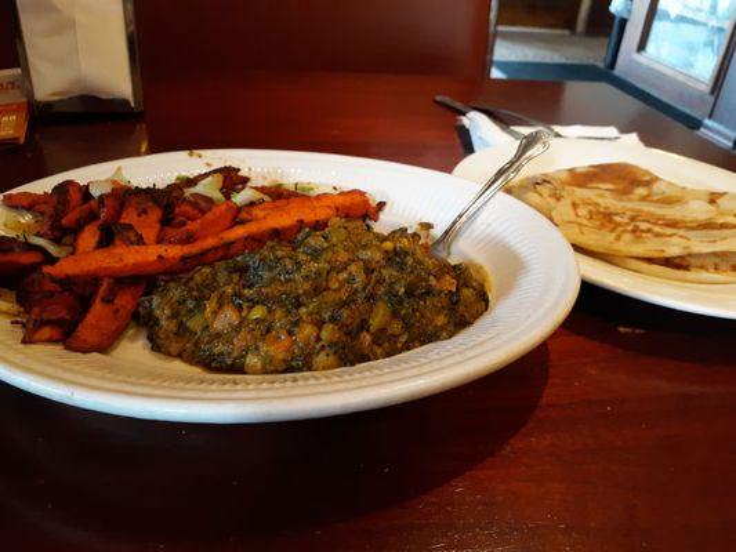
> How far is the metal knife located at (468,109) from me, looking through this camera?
0.683 m from the camera.
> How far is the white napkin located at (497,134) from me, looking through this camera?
0.607 m from the camera.
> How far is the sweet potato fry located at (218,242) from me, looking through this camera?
0.389 m from the camera.
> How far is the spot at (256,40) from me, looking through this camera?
0.842 m from the camera.
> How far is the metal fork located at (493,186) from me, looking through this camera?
0.435 m from the camera.
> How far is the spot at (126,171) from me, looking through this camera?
0.456 m from the camera.
